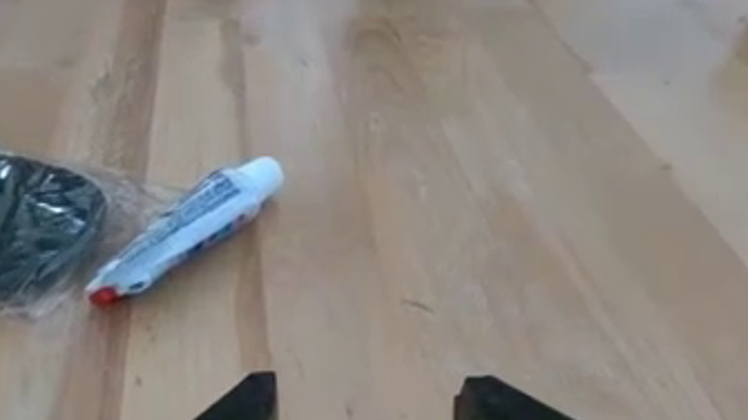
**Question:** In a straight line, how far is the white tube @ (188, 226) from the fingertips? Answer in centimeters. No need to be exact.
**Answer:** 17 cm

